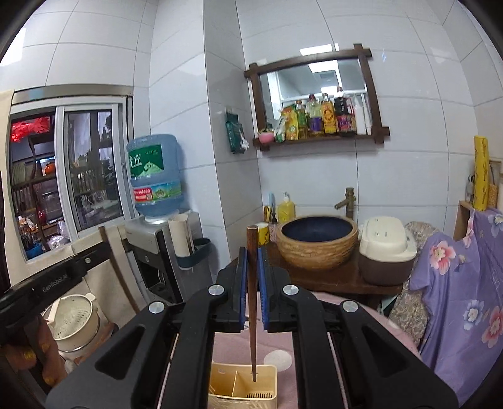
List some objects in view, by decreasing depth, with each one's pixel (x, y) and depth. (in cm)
1. yellow soap bottle: [286, 209], 109.6 cm
2. wood framed mirror: [277, 85], 100.3 cm
3. brass faucet: [349, 202], 89.3 cm
4. gray water dispenser: [173, 279], 81.1 cm
5. blue water bottle: [155, 181], 78.2 cm
6. white and brown container: [388, 251], 49.7 cm

